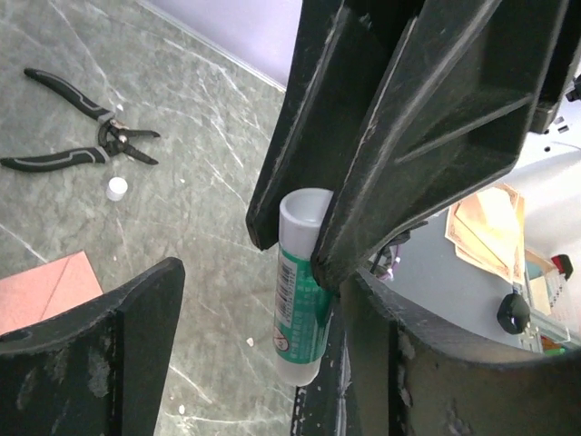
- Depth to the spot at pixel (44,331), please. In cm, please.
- That's 7.8 cm.
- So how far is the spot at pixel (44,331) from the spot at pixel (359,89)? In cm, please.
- I get 10.6 cm.
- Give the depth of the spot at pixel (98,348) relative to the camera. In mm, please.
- Looks like 77 mm.
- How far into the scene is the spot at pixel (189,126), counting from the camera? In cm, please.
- The depth is 54.3 cm.
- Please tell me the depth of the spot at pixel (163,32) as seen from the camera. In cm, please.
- Approximately 58.7 cm.
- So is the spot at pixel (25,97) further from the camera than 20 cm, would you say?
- yes
